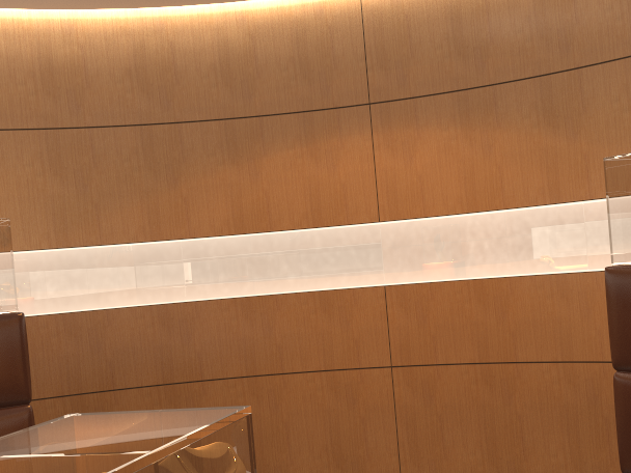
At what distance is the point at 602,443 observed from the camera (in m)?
5.12

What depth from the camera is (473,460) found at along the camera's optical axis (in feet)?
18.3

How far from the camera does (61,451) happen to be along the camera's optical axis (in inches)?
87.7

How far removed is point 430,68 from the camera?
18.6ft

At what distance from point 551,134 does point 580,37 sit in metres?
0.55

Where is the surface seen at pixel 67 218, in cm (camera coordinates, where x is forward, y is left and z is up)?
(584, 154, 11)

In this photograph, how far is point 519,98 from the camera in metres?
5.39

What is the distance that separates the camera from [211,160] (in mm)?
5978

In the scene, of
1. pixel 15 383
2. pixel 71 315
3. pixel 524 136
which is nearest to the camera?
pixel 15 383

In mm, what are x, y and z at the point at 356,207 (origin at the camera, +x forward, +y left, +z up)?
(5843, -261, 180)

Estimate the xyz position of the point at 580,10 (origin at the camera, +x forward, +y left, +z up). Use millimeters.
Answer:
(5143, -1484, 1262)

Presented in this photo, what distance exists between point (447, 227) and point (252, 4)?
1.91 meters

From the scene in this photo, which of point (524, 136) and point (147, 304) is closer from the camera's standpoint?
point (524, 136)

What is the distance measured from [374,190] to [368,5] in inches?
45.4

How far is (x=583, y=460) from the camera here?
17.0 feet

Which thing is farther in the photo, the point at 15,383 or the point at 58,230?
the point at 58,230

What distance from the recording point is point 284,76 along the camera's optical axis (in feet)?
19.5

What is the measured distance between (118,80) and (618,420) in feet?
12.1

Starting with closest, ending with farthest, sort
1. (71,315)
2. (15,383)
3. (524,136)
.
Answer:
(15,383), (524,136), (71,315)

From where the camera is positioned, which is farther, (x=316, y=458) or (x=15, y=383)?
(x=316, y=458)

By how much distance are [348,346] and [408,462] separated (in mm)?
820

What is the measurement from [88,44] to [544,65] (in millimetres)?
2821

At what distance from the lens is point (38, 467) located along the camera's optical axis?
81.0 inches
